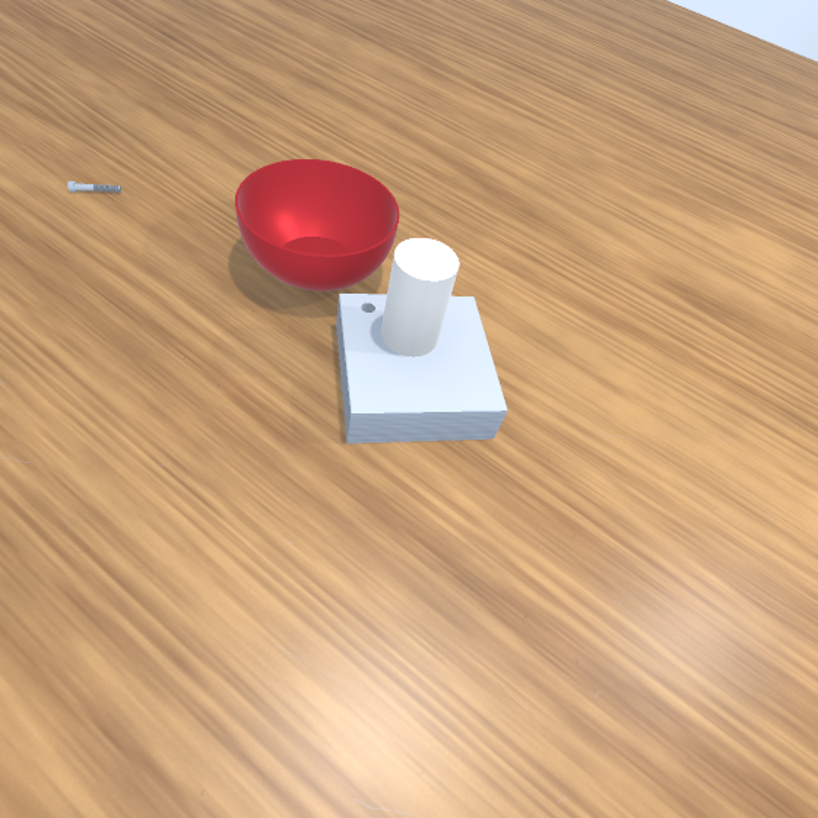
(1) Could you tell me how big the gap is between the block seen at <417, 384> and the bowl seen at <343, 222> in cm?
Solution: ~0.7 cm
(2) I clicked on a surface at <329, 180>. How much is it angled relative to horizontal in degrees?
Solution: ~83°
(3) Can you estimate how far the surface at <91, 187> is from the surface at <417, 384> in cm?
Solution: ~24.3 cm
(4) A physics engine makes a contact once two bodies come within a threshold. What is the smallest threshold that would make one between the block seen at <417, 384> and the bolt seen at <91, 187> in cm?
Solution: ~16.5 cm
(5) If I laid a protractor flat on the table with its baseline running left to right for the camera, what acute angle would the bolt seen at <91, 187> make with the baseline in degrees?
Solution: ~9°
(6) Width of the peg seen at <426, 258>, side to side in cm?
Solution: ~2.9 cm
